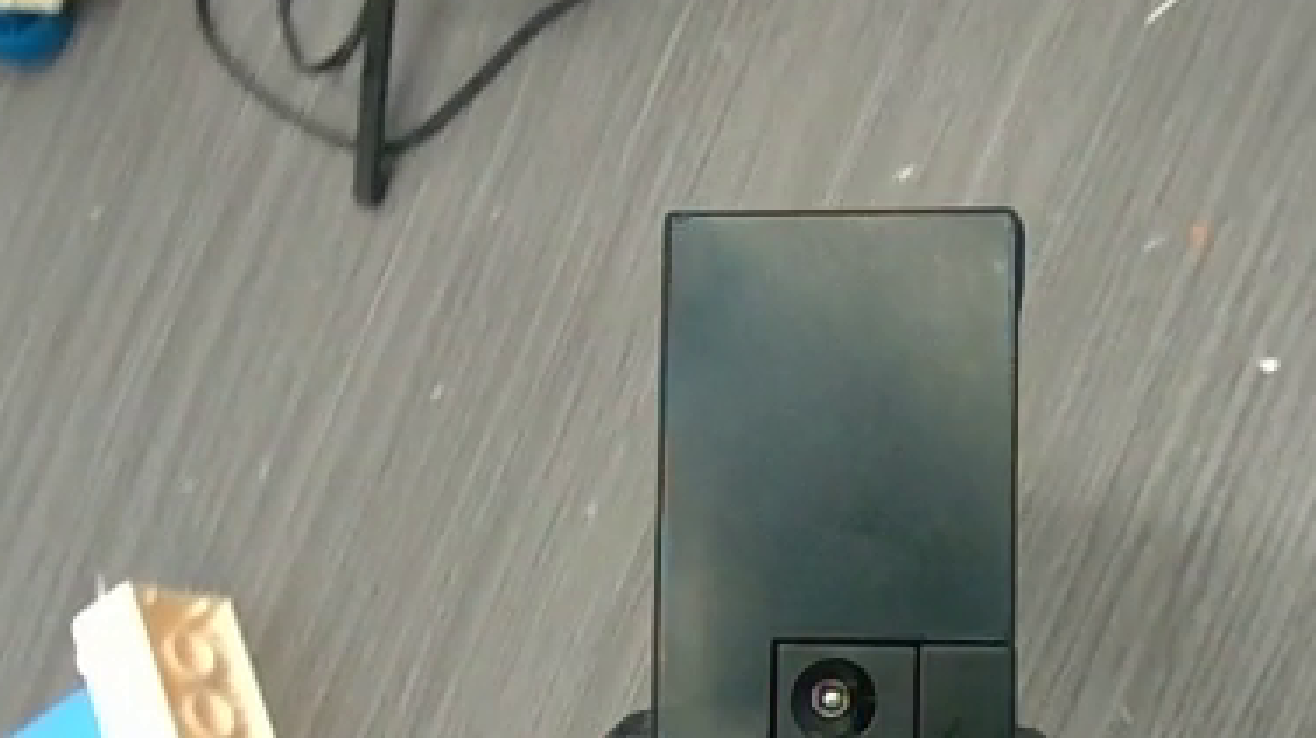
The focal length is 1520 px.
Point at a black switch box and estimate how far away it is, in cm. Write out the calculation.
Location: (838, 526)
Edges: (654, 642), (1014, 643)
Size in the image = sqrt((1014 - 654)**2 + (643 - 642)**2) = 360 px
True size ~ 2.7 cm
Distance = focal length * true size / size in the image = 1520 * 2.7 / 360 = 11.4 cm
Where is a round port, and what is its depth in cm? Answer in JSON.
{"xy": [827, 701], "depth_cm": 11.4}
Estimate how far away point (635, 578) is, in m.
0.326
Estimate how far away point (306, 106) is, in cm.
38.2
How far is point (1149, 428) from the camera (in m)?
0.287
